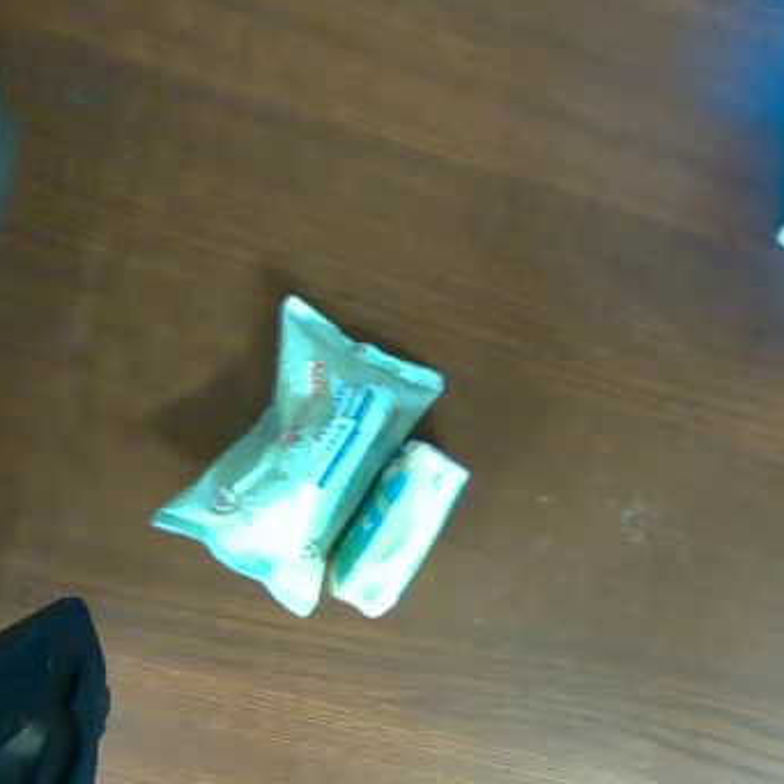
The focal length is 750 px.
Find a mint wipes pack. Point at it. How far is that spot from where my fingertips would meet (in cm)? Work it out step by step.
Where the fingertips would meet: pixel (469, 635), depth: about 9.5 cm
Mint wipes pack: pixel (267, 509), depth: about 31.9 cm
Ahead = object depth - fingertip depth = 31.9 - 9.5 = 22.4 cm
Right of the fingertips: about -8.8 cm
Down from the fingertips: about 2.5 cm
Distance = sqrt(ahead^2 + right^2 + down^2) = sqrt(22.4^2 + (-8.8)^2 + 2.5^2) = 24.2 cm
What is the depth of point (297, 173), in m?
0.38
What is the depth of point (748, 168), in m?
0.41
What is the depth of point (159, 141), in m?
0.37
